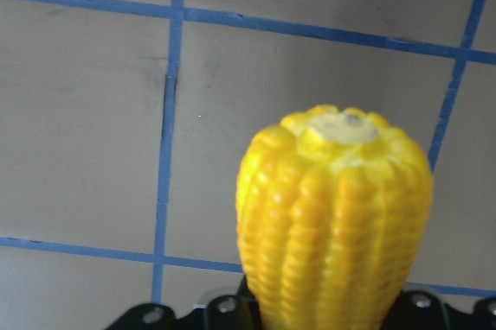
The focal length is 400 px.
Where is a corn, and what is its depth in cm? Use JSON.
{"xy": [335, 183], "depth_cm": 8.3}
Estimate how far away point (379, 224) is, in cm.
8.4
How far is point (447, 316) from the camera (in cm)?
10.5
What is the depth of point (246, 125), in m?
0.352
